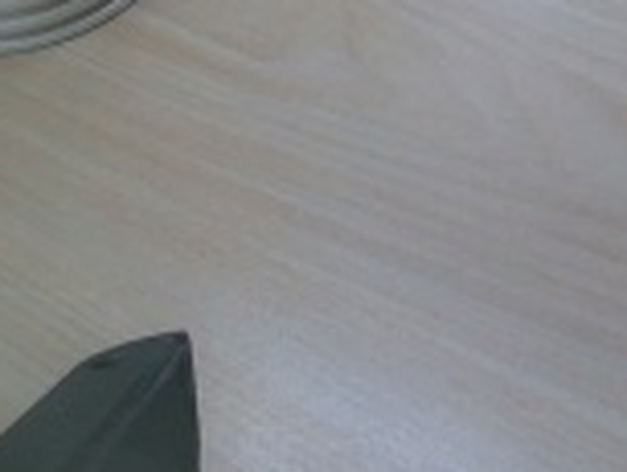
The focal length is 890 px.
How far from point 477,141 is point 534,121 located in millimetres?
13

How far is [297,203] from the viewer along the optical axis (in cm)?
18.1

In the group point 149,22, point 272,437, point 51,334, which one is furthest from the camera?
point 149,22

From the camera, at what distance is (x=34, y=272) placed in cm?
18.3

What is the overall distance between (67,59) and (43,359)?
8.3 centimetres

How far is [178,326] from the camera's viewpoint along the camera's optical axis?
0.168m

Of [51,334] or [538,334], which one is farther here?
[51,334]

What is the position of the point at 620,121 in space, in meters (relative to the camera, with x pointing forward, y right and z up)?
(0.179, 0.063, 0.024)

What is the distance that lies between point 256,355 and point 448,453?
4.0 centimetres

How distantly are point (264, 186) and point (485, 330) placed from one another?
0.057 m

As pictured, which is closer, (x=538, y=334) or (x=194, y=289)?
(x=538, y=334)

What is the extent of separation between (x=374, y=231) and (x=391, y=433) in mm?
43

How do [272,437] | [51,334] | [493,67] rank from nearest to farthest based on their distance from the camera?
1. [272,437]
2. [51,334]
3. [493,67]

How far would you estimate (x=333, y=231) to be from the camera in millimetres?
175

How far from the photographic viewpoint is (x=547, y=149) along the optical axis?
17.8 centimetres

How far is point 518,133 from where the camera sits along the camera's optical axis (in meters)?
0.182

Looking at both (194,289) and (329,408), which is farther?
(194,289)

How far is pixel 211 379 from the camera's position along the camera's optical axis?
0.160m

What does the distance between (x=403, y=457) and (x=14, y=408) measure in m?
0.070

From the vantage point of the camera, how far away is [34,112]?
0.698 ft

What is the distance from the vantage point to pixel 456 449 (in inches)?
5.56

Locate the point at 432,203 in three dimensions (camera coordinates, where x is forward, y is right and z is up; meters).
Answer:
(0.175, 0.024, 0.006)

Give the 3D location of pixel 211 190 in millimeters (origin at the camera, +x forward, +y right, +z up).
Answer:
(188, -20, 9)
